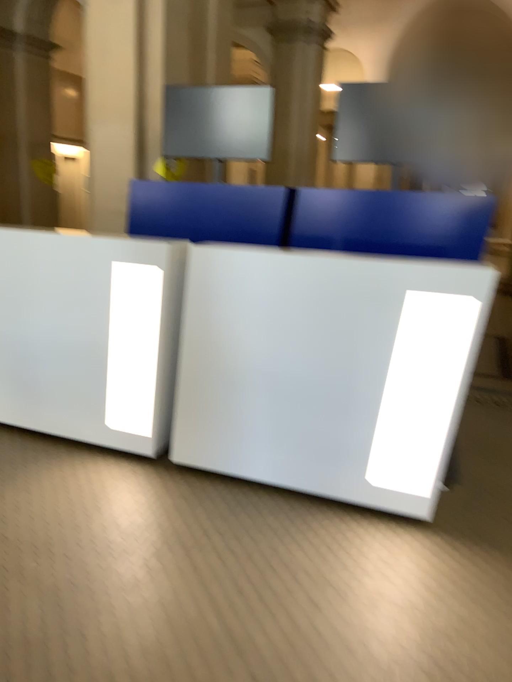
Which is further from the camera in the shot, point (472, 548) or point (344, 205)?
point (344, 205)

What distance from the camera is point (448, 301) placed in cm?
225

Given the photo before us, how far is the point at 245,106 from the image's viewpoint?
4.28m

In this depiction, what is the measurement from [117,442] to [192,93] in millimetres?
2863

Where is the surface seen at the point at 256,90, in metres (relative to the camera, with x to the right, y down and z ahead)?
(-0.01, -1.88, 4.29)

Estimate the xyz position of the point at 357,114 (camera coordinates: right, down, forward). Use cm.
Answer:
(70, -156, 395)

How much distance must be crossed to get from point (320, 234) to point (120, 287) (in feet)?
5.59

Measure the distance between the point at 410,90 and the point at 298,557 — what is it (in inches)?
122

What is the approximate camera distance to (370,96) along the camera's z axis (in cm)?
392

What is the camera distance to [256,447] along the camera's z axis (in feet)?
9.01

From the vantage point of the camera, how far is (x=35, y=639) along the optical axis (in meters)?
1.81

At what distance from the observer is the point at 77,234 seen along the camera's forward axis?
2.86m

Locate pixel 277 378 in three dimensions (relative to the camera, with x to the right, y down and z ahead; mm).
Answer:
(93, 180, 2602)

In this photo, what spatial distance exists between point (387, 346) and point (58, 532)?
1.57 metres

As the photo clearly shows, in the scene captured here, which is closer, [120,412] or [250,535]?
[250,535]

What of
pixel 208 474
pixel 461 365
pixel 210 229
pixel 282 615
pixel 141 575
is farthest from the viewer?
pixel 210 229

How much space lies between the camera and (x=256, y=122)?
427cm

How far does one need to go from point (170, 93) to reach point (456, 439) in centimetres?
337

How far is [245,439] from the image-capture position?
2.75 meters

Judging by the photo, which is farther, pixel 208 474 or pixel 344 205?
pixel 344 205

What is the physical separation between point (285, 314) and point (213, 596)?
117cm

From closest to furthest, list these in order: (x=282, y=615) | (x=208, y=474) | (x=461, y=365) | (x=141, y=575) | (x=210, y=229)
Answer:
(x=282, y=615) → (x=141, y=575) → (x=461, y=365) → (x=208, y=474) → (x=210, y=229)

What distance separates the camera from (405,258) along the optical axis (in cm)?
279
